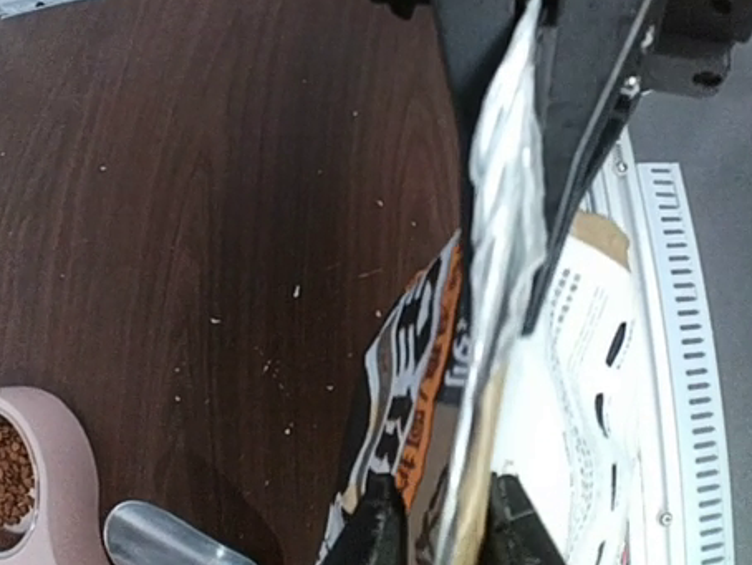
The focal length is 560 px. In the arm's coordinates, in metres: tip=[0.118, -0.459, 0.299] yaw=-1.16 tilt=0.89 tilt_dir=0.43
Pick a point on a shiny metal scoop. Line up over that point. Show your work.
Shiny metal scoop: at (164, 557)
Where the gripper would land: (454, 480)
Gap right in the image ≈ -0.184 m
Gap up in the image ≈ -0.066 m
Image right, in the arm's axes = (cos(yaw), sin(yaw)) = (cos(-1.16), sin(-1.16)) = (0.399, -0.917)
Image up, in the arm's axes = (-sin(yaw), cos(yaw)) = (0.917, 0.399)
Move = gap right · image right + gap up · image up = -0.184 · (0.399, -0.917) + (-0.066) · (0.917, 0.399) = (-0.134, 0.142) m
New position = tip + move = (0.118, -0.459) + (-0.134, 0.142) = (-0.016, -0.317) m
Distance to move = √((-0.134)² + 0.142²) = 0.195 m
Lined up before the move (within 0.02 m)? 0.195 ≥ 0.02, so no
